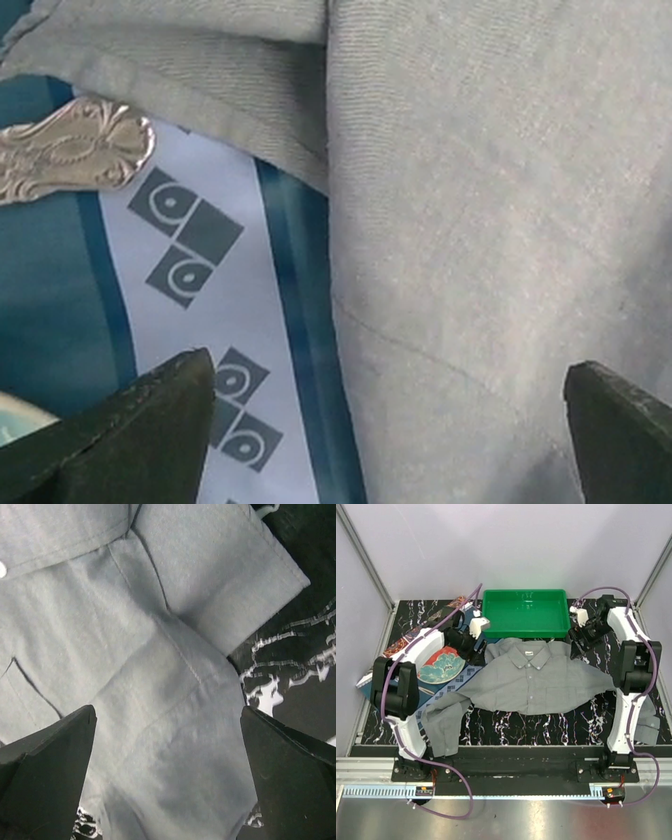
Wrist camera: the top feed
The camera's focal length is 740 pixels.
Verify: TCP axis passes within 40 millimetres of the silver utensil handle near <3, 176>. nope
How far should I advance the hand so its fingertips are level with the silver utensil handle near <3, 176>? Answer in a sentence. Counting only the direction the gripper points, the silver utensil handle near <3, 176> is ahead of the jaw tips by 6.5 centimetres.
